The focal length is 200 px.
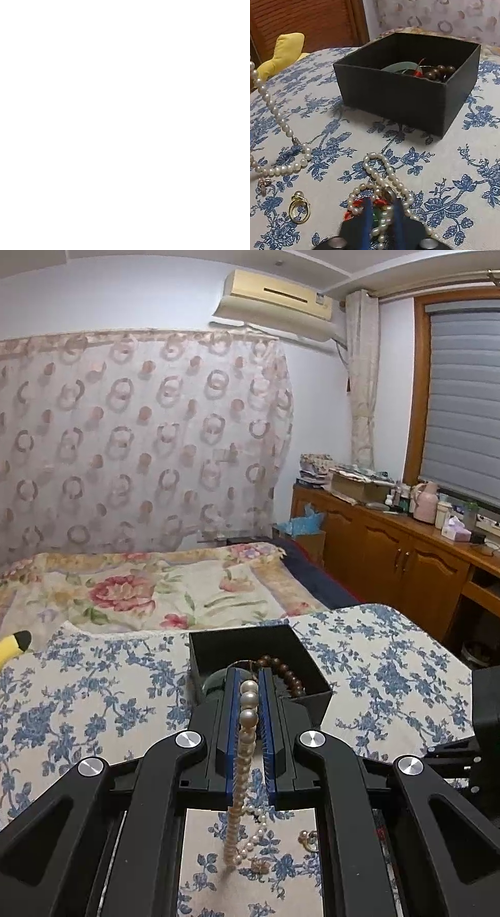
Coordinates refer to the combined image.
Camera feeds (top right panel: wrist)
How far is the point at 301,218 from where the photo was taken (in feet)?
0.456

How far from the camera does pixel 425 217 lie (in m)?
0.124

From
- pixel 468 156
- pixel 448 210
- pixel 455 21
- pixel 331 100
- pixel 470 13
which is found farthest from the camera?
pixel 455 21

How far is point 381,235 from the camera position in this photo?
11.7 centimetres

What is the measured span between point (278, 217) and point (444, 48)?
0.269 m

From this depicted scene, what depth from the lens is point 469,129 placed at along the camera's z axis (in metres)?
0.182

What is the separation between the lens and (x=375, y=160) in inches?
6.86

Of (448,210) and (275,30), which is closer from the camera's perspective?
(448,210)

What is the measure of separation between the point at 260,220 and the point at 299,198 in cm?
4.5

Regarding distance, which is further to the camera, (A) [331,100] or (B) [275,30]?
(B) [275,30]

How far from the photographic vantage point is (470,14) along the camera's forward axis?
1.585 m

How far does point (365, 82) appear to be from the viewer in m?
0.197

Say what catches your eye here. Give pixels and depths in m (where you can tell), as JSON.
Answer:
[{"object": "pearl bracelet", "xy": [381, 183]}, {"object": "black box", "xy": [406, 82], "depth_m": 0.164}]

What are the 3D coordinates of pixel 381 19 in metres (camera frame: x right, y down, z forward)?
(0.058, -1.254, 2.128)

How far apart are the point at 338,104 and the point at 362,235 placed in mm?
195

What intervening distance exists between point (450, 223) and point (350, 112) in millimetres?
164

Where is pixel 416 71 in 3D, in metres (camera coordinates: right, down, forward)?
(0.048, -0.065, 0.233)

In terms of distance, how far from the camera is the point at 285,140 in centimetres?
22.0
